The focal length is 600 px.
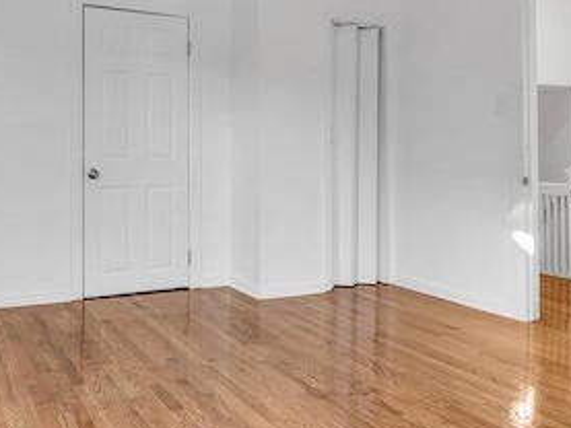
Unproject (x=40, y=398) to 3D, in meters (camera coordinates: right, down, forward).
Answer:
(-1.09, 0.80, 2.61)

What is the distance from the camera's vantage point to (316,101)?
15.1 ft

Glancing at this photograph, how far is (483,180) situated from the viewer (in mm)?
4329

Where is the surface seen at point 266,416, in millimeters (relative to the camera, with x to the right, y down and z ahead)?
(-92, 819, 2551)

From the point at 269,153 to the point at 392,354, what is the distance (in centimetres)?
174

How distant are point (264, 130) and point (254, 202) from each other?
54 cm

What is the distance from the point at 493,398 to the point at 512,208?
166cm

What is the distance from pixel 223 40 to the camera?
4.66 meters

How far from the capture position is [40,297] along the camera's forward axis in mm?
4071

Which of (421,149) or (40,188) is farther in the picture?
(421,149)

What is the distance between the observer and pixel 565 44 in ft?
18.2

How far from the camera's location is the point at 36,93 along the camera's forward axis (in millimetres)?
3929

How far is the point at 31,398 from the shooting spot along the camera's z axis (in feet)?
8.56

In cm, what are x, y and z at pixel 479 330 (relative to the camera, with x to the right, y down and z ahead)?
(115, 69, 390)

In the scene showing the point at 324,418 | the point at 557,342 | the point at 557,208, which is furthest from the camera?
the point at 557,208

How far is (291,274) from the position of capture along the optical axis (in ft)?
15.0

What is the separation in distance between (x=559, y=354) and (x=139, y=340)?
90.3 inches

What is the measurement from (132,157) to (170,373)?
1.92m

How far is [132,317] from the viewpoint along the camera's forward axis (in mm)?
3885

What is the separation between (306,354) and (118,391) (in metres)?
1.04

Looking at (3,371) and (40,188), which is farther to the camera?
(40,188)

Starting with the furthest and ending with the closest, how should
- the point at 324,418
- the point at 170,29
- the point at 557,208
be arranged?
1. the point at 557,208
2. the point at 170,29
3. the point at 324,418

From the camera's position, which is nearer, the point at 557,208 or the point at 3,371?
the point at 3,371
